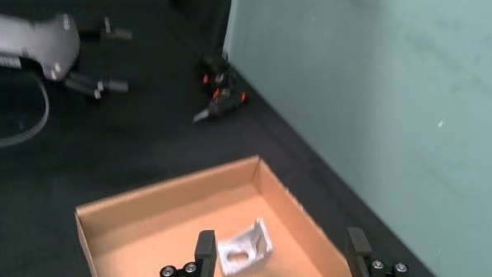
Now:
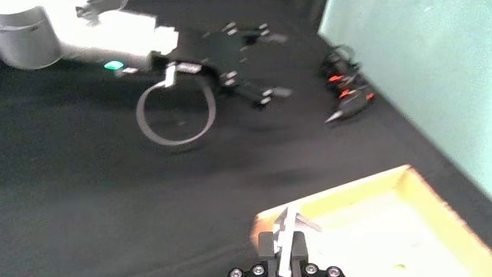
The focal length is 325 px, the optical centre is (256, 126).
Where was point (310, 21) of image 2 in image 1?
[214, 33]
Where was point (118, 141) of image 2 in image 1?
out of view
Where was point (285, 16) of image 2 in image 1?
[175, 24]
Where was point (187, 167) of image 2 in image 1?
[16, 169]
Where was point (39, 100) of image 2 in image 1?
out of view
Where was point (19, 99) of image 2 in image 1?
out of view
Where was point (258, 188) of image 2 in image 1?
[99, 187]
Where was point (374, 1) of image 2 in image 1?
[270, 13]
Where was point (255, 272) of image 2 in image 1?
on the gripper
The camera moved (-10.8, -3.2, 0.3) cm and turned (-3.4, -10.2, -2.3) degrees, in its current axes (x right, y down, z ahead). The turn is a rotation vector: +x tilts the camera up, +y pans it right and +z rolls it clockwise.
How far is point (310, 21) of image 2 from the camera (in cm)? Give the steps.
Same point in image 1: (214, 33)
Lens distortion: small
Without the rotation = (214, 33) rotated by (3.4, 10.2, 2.3) degrees = (276, 12)
Disparity in x = 276 − 310 = -34 px
Pixels from centre = 276 − 256 = 20 px
Depth = (focal length × move right − pixels from centre × move ahead) ÷ disparity = (325 × (-10.8) − 20 × 0.3) ÷ (-34) = (-3510 − 6) ÷ (-34) = -3516 ÷ (-34) = 103.4 cm
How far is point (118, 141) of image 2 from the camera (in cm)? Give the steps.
Same point in image 1: out of view, so can't triangulate
Depth ≈ 37.7 cm
